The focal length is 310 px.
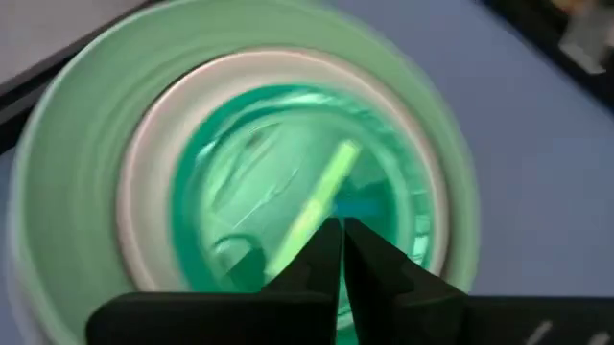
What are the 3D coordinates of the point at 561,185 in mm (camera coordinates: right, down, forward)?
(235, 9, 286)

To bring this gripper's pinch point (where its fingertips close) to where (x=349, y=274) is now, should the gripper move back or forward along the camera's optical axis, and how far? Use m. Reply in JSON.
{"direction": "back", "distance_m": 0.019}

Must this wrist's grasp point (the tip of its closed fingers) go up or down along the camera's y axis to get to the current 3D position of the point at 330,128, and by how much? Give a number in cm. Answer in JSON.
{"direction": "up", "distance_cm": 4.9}

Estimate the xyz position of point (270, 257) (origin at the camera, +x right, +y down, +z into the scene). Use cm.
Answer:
(-2.1, 4.4, 16.7)

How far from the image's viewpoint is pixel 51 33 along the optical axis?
0.190 metres

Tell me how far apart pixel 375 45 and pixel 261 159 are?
11.9 centimetres

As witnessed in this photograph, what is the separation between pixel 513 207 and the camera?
0.855ft

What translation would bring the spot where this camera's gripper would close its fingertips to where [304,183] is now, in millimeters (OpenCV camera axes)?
(-13, -14, 77)

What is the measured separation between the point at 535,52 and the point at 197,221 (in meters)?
0.398

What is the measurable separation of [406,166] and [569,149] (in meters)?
0.220

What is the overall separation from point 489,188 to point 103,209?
274 millimetres

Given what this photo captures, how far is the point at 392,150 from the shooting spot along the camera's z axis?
0.206m

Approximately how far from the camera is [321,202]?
0.607ft

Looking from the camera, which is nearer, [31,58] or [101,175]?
[101,175]

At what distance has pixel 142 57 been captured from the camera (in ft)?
0.559

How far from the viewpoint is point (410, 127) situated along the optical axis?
0.208m

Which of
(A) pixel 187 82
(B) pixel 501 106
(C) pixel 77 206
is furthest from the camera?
(B) pixel 501 106

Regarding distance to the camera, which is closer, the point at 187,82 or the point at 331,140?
the point at 187,82

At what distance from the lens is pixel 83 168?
14.5 cm

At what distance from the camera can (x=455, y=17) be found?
32.3 centimetres

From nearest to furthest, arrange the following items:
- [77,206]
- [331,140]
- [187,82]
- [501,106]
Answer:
[77,206] → [187,82] → [331,140] → [501,106]

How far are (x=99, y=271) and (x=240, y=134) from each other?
0.095m

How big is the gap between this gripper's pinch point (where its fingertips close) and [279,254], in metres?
0.070

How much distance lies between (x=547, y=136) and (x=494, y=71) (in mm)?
82

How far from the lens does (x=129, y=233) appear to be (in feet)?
0.442

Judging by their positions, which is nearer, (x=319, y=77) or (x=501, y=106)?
(x=319, y=77)

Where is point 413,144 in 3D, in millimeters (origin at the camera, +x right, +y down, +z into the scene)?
(69, -21, 207)
